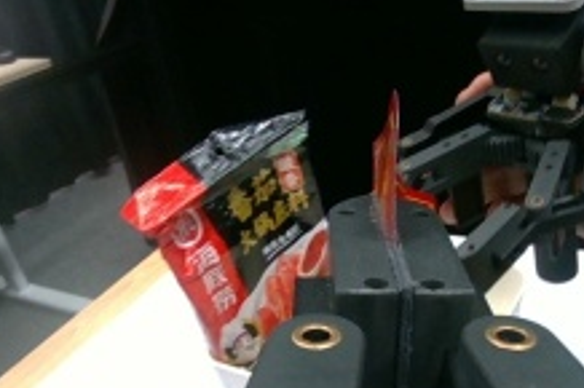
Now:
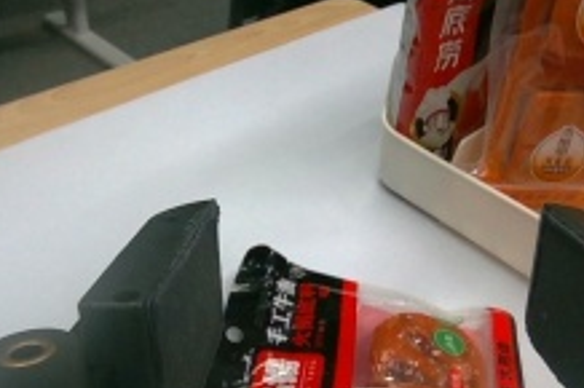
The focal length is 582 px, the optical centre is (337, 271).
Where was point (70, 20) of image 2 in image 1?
[10, 281]
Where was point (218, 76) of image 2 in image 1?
[92, 346]
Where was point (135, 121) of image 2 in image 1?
out of view
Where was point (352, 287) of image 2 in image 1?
out of view
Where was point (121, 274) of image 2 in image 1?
on the gripper
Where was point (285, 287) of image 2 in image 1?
out of view
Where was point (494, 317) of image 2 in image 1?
out of view
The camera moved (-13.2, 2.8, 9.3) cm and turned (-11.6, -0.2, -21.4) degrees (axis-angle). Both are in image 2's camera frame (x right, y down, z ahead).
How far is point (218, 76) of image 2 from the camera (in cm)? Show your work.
Same point in image 1: (92, 346)
Lens distortion: small
With the camera's turn undone = (92, 346) rotated by (11.6, 0.2, 21.4) degrees = (103, 135)
Shift in x = 103 - 218 = -115 px
Pixels from centre = 103 - 337 = -234 px
Depth = (focal length * move right - pixels from centre * move ahead) / shift = (582 * (-13.2) - (-234) * 9.3) / (-115) = (-7682.4 - (-2176.2)) / (-115) = -5506.2 / (-115) = 47.9 cm
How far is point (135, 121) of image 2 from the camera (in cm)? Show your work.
Same point in image 1: out of view, so can't triangulate
Depth by eye ≈ 41.4 cm
